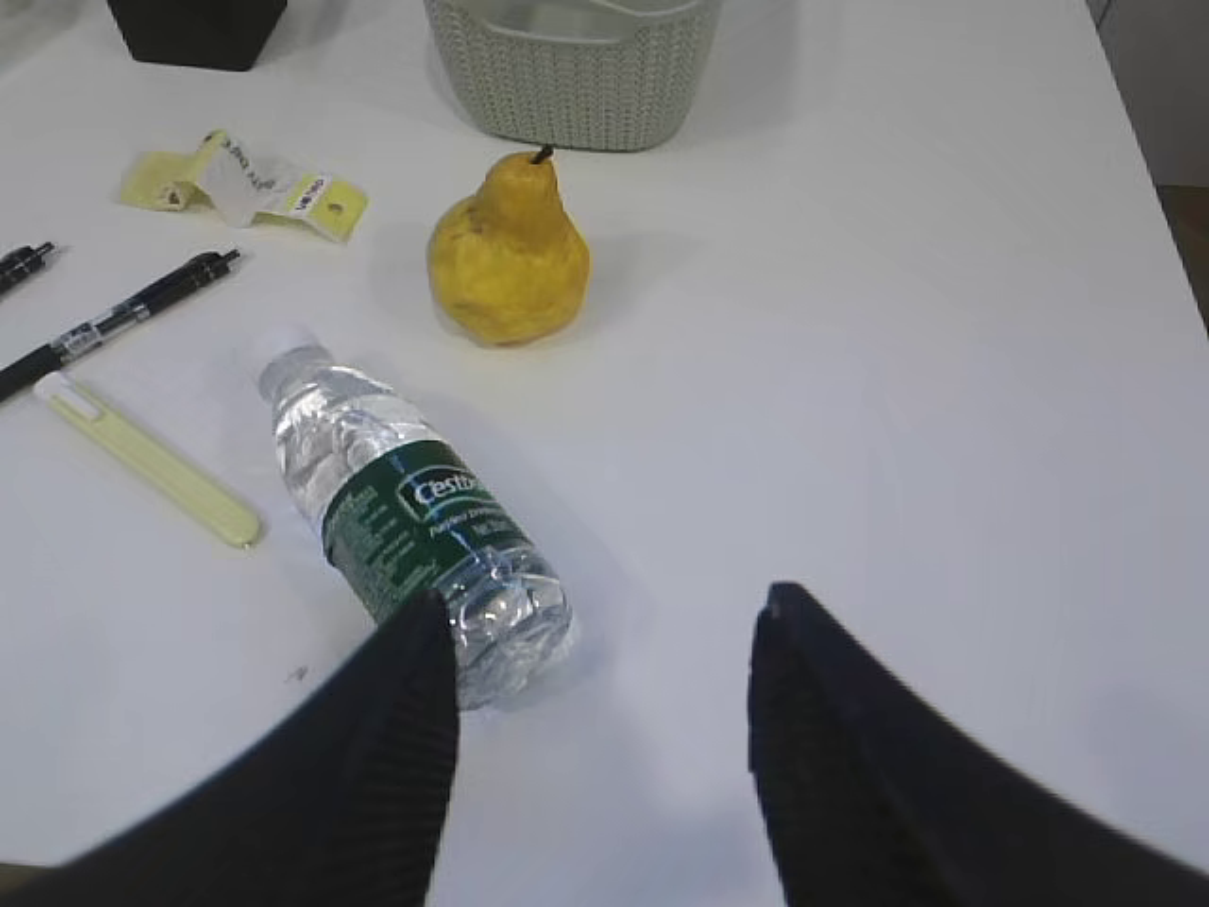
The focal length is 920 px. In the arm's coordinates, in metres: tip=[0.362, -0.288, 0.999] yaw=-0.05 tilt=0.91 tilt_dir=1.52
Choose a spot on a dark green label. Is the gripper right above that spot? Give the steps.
Dark green label: at (405, 520)
Where the gripper would land: (591, 799)
Error right in the picture ≈ -0.063 m
Error up in the picture ≈ 0.085 m
Picture right, in the arm's axes = (cos(yaw), sin(yaw)) = (cos(-0.05), sin(-0.05)) = (0.999, -0.050)
Picture up, in the arm's axes = (-sin(yaw), cos(yaw)) = (0.050, 0.999)
Move = error right × picture right + error up × picture up = -0.063 × (0.999, -0.050) + 0.085 × (0.050, 0.999) = (-0.059, 0.088) m
New position = tip + move = (0.362, -0.288) + (-0.059, 0.088) = (0.303, -0.200) m
Length of the move = √((-0.059)² + 0.088²) = 0.106 m
Lined up (within 0.02 m)? 0.106 ≥ 0.02, so no
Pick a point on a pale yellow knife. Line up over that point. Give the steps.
Pale yellow knife: at (199, 496)
Where the gripper would land: (591, 799)
Error right in the picture ≈ -0.159 m
Error up in the picture ≈ 0.119 m
Picture right, in the arm's axes = (cos(yaw), sin(yaw)) = (cos(-0.05), sin(-0.05)) = (0.999, -0.050)
Picture up, in the arm's axes = (-sin(yaw), cos(yaw)) = (0.050, 0.999)
Move = error right × picture right + error up × picture up = -0.159 × (0.999, -0.050) + 0.119 × (0.050, 0.999) = (-0.153, 0.127) m
New position = tip + move = (0.362, -0.288) + (-0.153, 0.127) = (0.209, -0.161) m
Length of the move = √((-0.153)² + 0.127²) = 0.199 m
Already lined up (within 0.02 m)? 0.199 ≥ 0.02, so no
